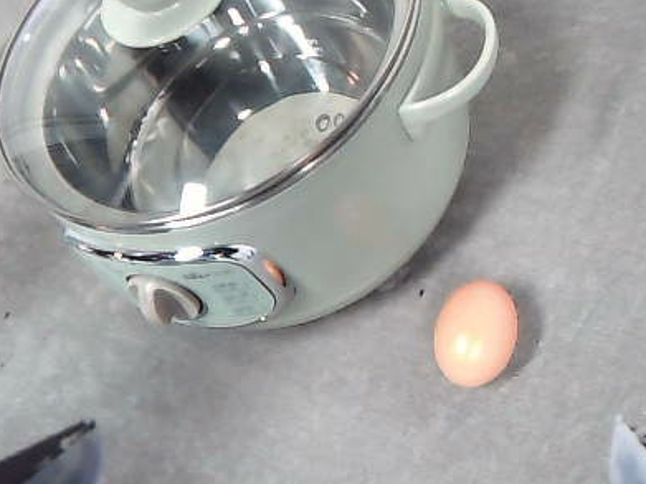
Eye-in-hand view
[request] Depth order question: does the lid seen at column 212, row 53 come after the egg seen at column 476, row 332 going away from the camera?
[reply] yes
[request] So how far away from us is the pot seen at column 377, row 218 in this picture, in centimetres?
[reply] 37.6 cm
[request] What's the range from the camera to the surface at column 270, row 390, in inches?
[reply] 17.2 in
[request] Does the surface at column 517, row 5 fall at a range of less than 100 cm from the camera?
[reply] yes
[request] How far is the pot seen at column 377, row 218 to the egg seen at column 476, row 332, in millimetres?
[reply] 76 mm
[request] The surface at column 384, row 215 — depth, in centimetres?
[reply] 37.7 cm
